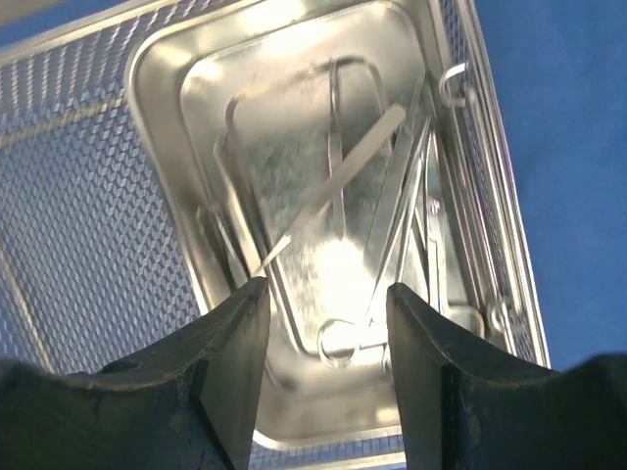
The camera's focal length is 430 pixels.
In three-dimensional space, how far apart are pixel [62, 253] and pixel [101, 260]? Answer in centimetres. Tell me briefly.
Roughly 2.9 centimeters in a straight line.
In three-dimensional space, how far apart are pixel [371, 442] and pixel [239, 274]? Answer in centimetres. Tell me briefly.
Roughly 12.7 centimeters in a straight line.
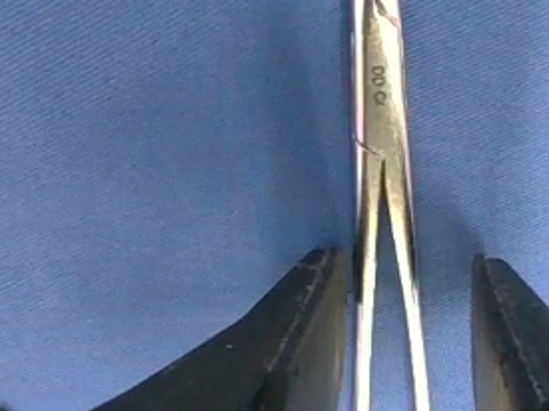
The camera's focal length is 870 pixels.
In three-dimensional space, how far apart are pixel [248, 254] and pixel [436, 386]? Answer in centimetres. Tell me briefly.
Roughly 4.5 centimeters in a straight line.
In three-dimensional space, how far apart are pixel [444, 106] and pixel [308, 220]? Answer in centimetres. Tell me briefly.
Roughly 2.9 centimeters in a straight line.
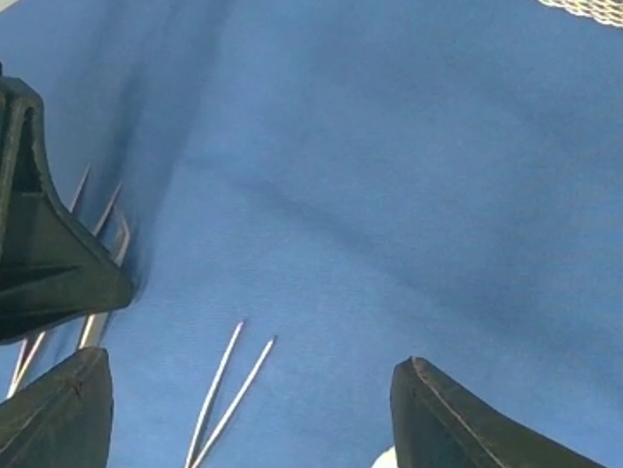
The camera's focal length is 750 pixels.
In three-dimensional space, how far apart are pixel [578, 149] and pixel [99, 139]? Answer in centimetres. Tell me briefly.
Roughly 21.0 centimeters in a straight line.
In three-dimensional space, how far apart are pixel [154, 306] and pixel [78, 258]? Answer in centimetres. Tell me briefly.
Roughly 4.6 centimeters in a straight line.
